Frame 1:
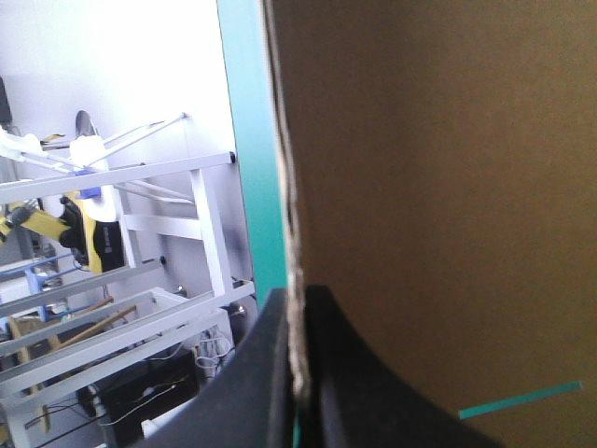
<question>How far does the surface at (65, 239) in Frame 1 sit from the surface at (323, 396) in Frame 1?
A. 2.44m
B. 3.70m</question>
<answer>B</answer>
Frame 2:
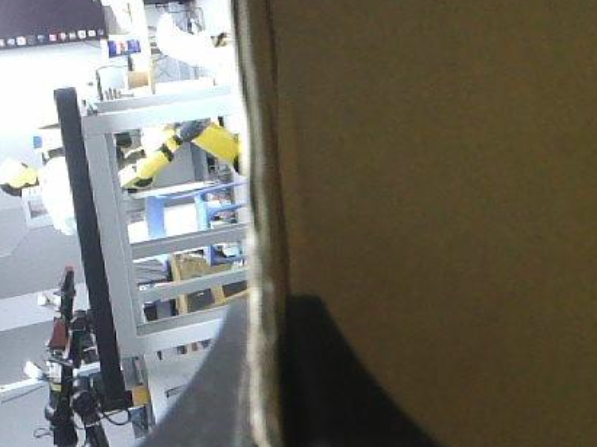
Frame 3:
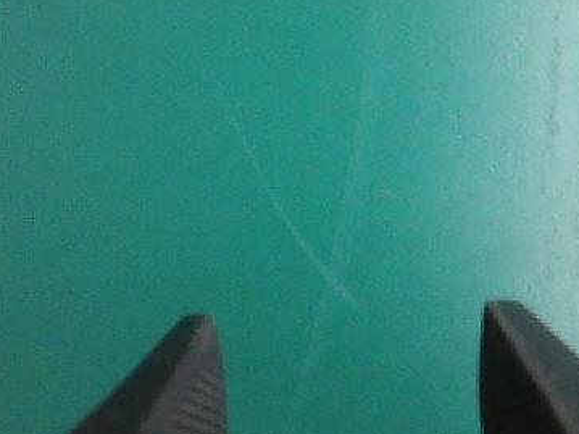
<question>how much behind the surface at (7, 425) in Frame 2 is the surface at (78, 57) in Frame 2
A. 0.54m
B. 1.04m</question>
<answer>B</answer>
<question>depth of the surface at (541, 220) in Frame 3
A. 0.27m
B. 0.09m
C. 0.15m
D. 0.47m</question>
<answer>A</answer>
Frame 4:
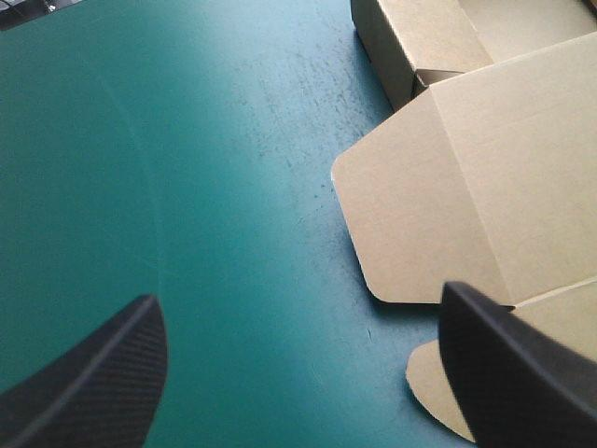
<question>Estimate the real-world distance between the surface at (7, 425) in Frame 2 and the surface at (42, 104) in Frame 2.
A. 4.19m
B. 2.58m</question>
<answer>B</answer>
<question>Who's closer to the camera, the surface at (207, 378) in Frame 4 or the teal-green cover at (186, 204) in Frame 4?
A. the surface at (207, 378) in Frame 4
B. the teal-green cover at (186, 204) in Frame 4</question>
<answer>A</answer>
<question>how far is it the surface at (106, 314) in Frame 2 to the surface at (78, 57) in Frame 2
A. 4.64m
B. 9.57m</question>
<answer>A</answer>
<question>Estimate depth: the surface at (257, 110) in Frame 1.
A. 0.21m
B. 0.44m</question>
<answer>B</answer>
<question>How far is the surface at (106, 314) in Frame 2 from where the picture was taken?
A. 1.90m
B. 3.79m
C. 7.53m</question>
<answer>A</answer>
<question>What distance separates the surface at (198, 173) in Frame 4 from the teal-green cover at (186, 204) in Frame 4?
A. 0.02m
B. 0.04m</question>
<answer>B</answer>
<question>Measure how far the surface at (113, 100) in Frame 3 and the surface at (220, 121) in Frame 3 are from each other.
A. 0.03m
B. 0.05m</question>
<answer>B</answer>
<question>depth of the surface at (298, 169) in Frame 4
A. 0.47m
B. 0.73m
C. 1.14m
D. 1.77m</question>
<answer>A</answer>
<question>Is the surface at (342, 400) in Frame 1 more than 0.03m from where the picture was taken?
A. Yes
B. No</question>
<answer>A</answer>
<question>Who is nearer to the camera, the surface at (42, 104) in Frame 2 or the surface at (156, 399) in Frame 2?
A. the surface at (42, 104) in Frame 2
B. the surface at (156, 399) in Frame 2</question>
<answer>B</answer>
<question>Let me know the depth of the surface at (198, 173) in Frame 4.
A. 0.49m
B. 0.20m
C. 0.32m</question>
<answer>A</answer>
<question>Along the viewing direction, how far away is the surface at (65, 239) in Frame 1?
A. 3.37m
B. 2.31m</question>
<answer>A</answer>
